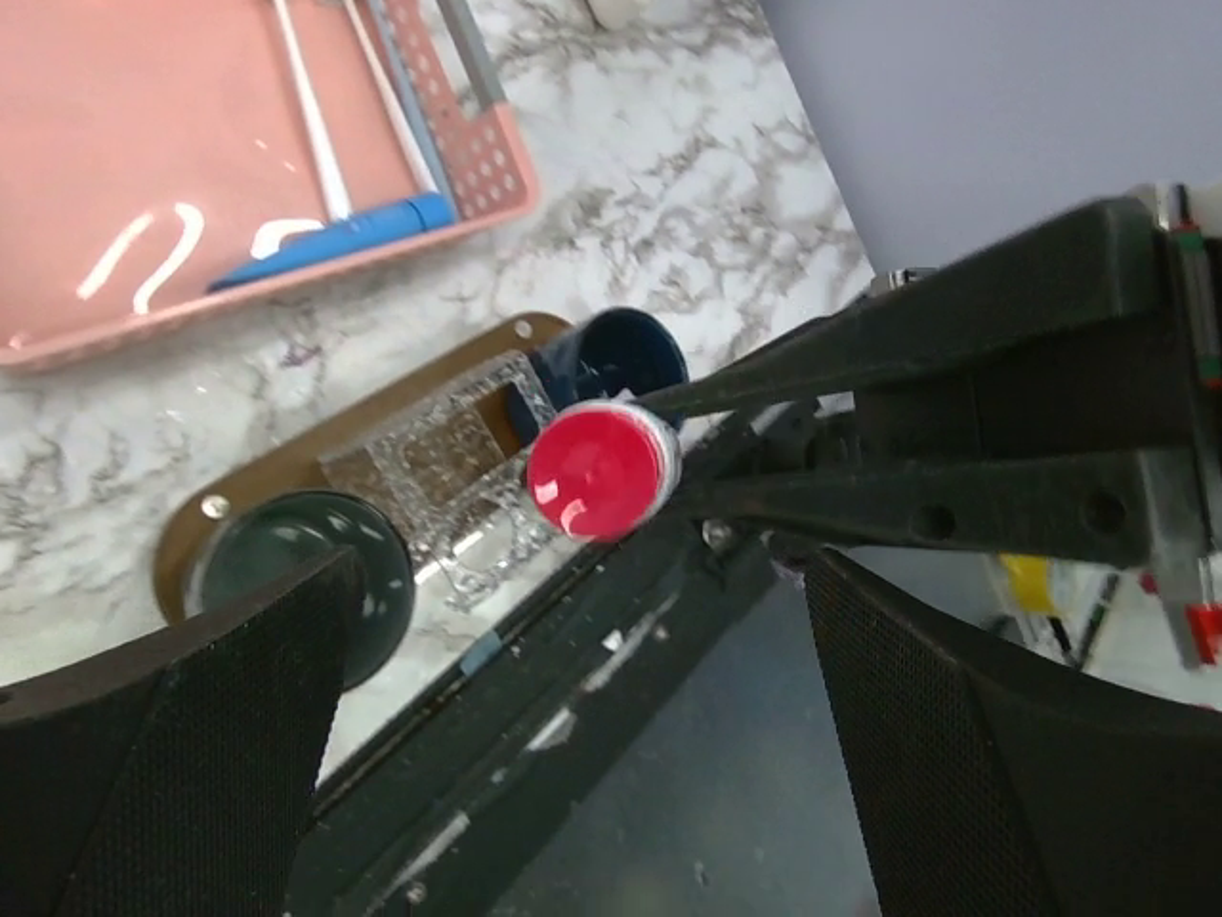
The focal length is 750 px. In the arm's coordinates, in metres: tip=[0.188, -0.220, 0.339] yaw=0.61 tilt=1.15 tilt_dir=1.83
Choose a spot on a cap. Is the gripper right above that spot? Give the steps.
Cap: pixel (598, 472)
Spot straight below the gripper: (234, 577)
Error right in the image ≈ 0.003 m
Error up in the image ≈ 0.019 m
Image right, in the arm's axes = (cos(yaw), sin(yaw)) = (cos(0.61), sin(0.61)) = (0.820, 0.573)
Image up, in the arm's axes = (-sin(yaw), cos(yaw)) = (-0.573, 0.820)
Move = error right · image right + error up · image up = 0.003 · (0.820, 0.573) + 0.019 · (-0.573, 0.820) = (-0.008, 0.017) m
Target = tip + move = (0.188, -0.220) + (-0.008, 0.017) = (0.180, -0.203) m
Distance to move = √((-0.008)² + 0.017²) = 0.019 m
Lined up (within 0.02 m)? 0.019 < 0.02, so yes
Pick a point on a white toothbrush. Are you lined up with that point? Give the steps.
White toothbrush: pixel (312, 119)
Spot straight below the gripper: (234, 577)
Error right in the image ≈ 0.017 m
Error up in the image ≈ 0.267 m
Image right, in the arm's axes = (cos(yaw), sin(yaw)) = (cos(0.61), sin(0.61)) = (0.820, 0.573)
Image up, in the arm's axes = (-sin(yaw), cos(yaw)) = (-0.573, 0.820)
Move = error right · image right + error up · image up = 0.017 · (0.820, 0.573) + 0.267 · (-0.573, 0.820) = (-0.139, 0.229) m
Target = tip + move = (0.188, -0.220) + (-0.139, 0.229) = (0.049, 0.009) m
Distance to move = √((-0.139)² + 0.229²) = 0.268 m
Lined up (within 0.02 m)? 0.268 ≥ 0.02, so no
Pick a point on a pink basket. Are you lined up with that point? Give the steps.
Pink basket: pixel (487, 163)
Spot straight below the gripper: (234, 577)
Error right in the image ≈ 0.111 m
Error up in the image ≈ 0.252 m
Image right, in the arm's axes = (cos(yaw), sin(yaw)) = (cos(0.61), sin(0.61)) = (0.820, 0.573)
Image up, in the arm's axes = (-sin(yaw), cos(yaw)) = (-0.573, 0.820)
Move = error right · image right + error up · image up = 0.111 · (0.820, 0.573) + 0.252 · (-0.573, 0.820) = (-0.053, 0.270) m
Target = tip + move = (0.188, -0.220) + (-0.053, 0.270) = (0.135, 0.050) m
Distance to move = √((-0.053)² + 0.270²) = 0.275 m
Lined up (within 0.02 m)? 0.275 ≥ 0.02, so no
